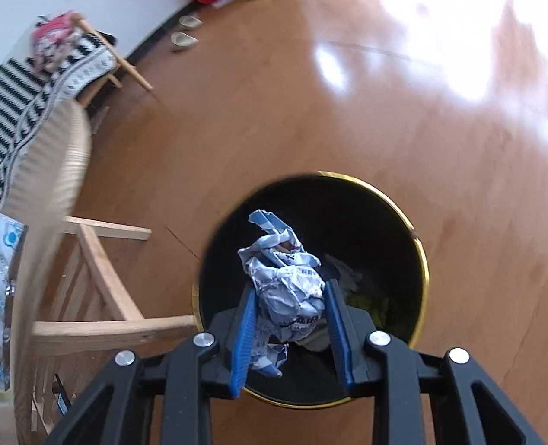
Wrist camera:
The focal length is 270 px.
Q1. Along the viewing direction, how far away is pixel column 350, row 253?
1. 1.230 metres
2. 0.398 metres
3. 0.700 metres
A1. 2

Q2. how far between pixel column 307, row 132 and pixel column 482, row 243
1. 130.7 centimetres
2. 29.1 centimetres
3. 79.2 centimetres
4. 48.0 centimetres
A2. 4

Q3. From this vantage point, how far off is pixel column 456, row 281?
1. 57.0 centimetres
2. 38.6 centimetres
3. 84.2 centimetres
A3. 2

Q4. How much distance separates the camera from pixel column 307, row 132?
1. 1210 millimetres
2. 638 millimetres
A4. 2

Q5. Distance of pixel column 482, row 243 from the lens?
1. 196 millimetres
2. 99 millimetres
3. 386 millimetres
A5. 3

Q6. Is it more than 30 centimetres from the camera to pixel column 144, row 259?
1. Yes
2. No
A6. 1

